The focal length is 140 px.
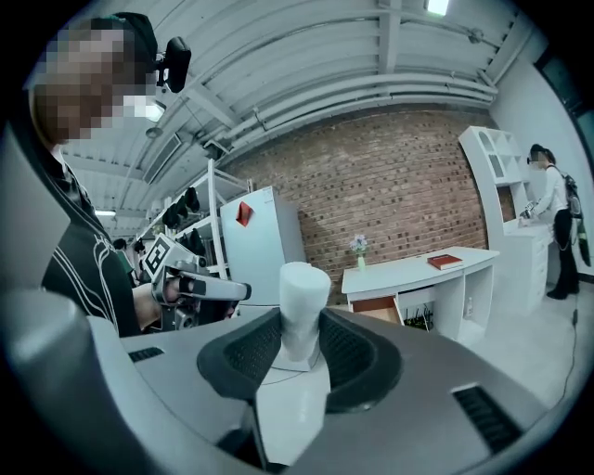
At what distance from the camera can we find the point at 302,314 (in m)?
0.100

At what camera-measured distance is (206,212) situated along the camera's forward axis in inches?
72.42

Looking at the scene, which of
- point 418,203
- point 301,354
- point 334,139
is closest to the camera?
point 301,354

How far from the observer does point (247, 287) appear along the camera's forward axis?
0.194 metres

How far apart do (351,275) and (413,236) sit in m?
0.838

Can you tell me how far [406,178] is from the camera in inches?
50.33

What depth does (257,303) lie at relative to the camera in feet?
3.475

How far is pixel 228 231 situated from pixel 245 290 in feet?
3.585

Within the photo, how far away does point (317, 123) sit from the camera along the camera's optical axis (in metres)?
1.565

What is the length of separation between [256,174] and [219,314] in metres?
1.981

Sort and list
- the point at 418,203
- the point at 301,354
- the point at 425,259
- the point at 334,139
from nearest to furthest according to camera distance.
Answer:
the point at 301,354 < the point at 425,259 < the point at 418,203 < the point at 334,139

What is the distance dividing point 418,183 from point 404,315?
1.489 meters

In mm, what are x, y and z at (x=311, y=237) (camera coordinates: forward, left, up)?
(1601, -135, 9)

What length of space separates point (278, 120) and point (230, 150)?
32.70 inches

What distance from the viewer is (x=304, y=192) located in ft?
5.319

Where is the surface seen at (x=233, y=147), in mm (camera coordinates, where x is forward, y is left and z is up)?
(1696, 950, 1292)

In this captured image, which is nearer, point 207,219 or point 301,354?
point 301,354

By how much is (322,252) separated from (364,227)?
0.537 m

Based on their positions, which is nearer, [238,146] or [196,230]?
[196,230]

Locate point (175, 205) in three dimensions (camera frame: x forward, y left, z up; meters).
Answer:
(1.255, 1.396, 0.366)

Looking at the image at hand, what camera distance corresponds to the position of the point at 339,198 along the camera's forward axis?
59.24 inches

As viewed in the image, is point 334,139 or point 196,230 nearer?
point 196,230

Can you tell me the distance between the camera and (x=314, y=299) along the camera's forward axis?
0.319 feet
